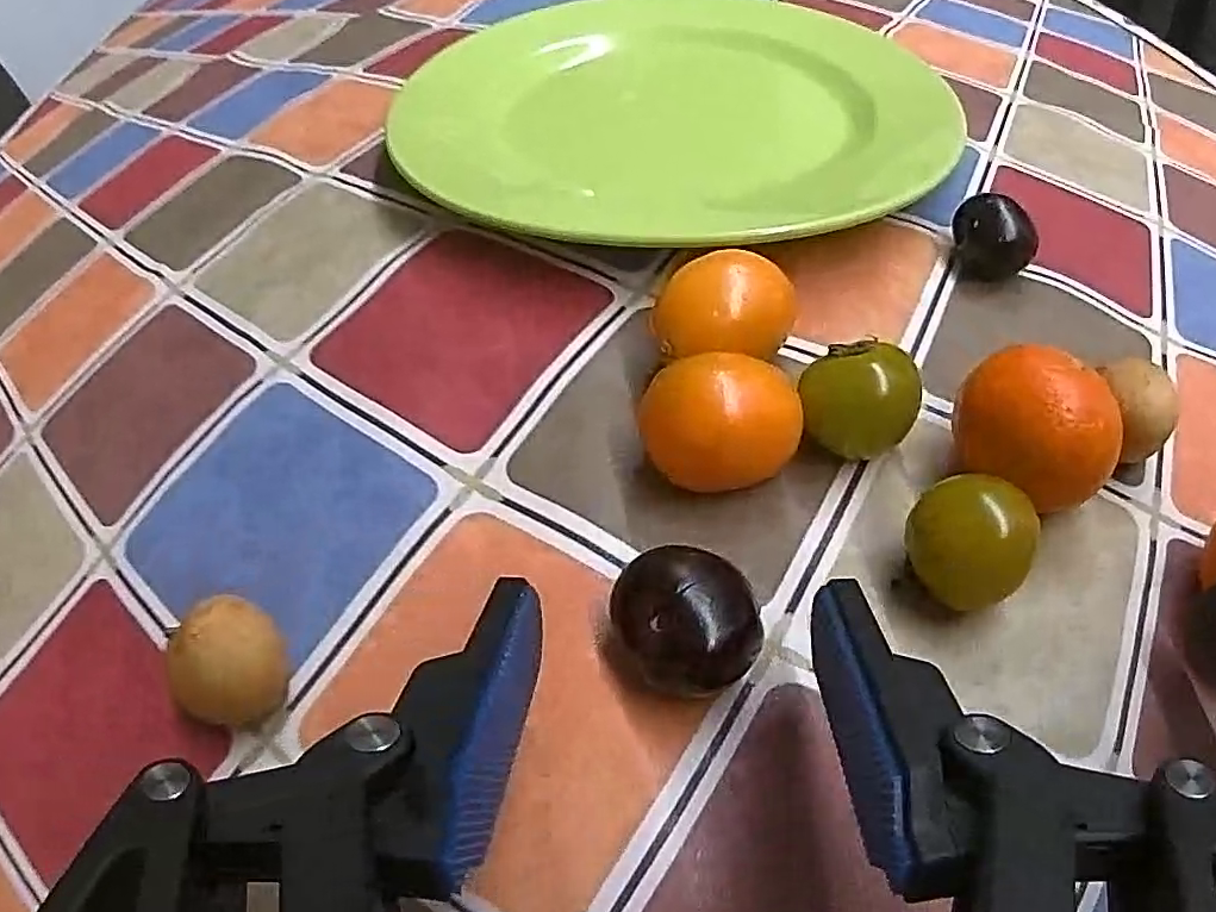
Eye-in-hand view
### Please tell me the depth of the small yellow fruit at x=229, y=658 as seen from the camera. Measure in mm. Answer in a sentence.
The range from the camera to the small yellow fruit at x=229, y=658 is 113mm.

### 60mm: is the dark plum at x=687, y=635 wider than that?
No

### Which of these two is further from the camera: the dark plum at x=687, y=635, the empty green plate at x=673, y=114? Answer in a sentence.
Comparing the empty green plate at x=673, y=114 and the dark plum at x=687, y=635, the more distant object is the empty green plate.

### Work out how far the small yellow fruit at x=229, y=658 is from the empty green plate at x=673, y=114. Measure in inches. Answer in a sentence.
The segment joining the small yellow fruit at x=229, y=658 and the empty green plate at x=673, y=114 has a length of 9.4in.

